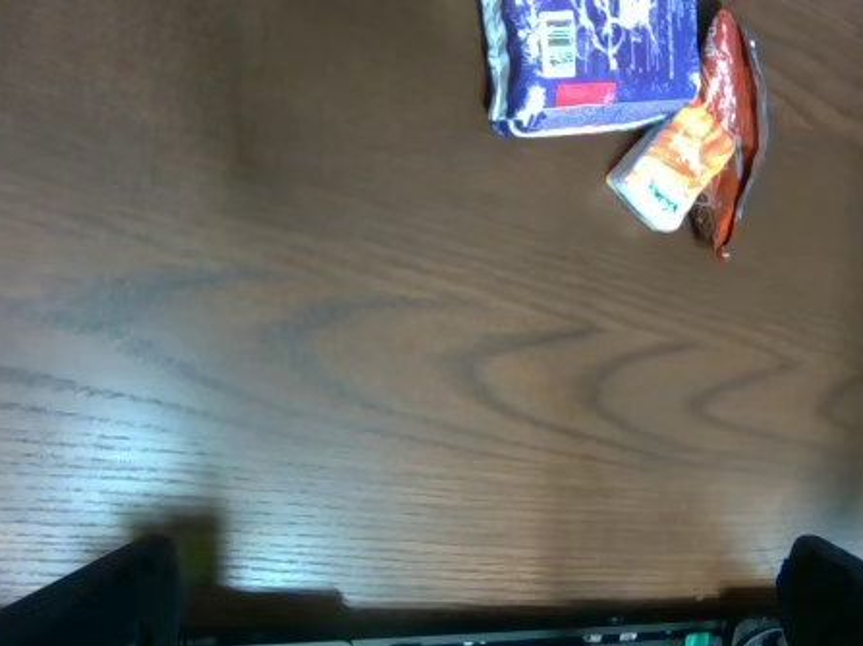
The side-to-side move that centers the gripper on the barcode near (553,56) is 41 mm right.
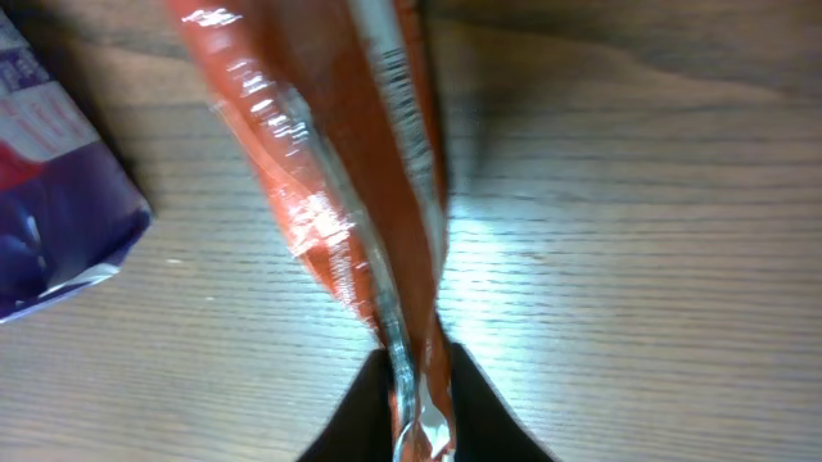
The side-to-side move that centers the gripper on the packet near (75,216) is 83 mm left.
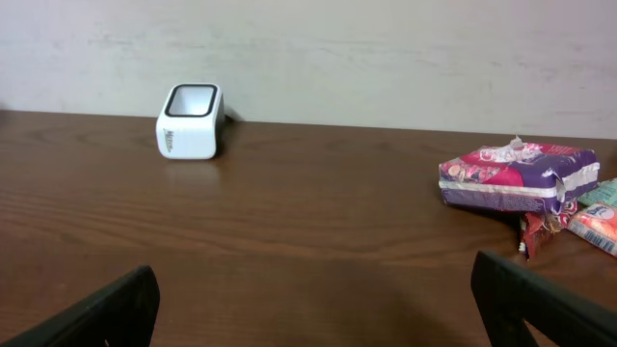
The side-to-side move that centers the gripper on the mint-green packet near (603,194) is 346 mm right.
